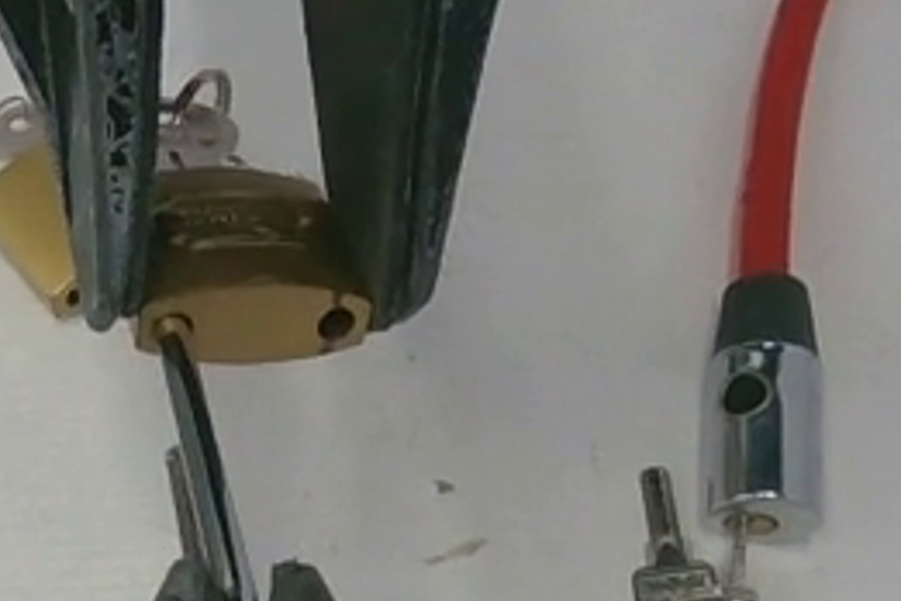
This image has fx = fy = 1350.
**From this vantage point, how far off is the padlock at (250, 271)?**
16.2 centimetres.

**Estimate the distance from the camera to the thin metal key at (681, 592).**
29.6 centimetres.

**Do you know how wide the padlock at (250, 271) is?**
2.5 centimetres.

